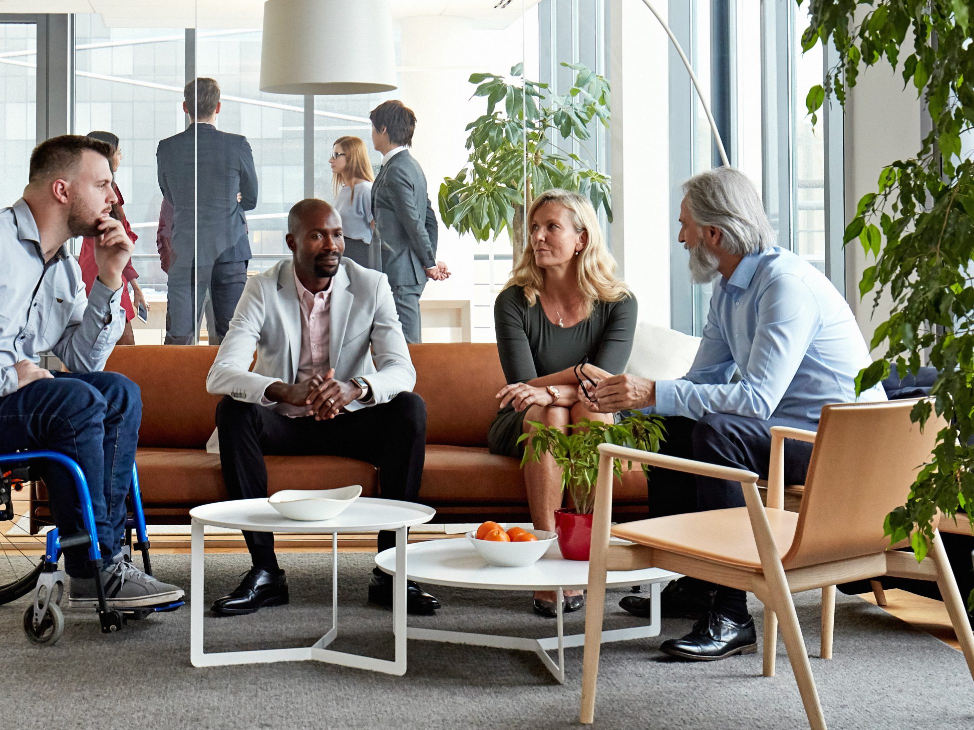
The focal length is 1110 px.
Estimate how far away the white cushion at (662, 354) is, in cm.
375.4
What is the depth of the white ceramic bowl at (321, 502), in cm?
259.0
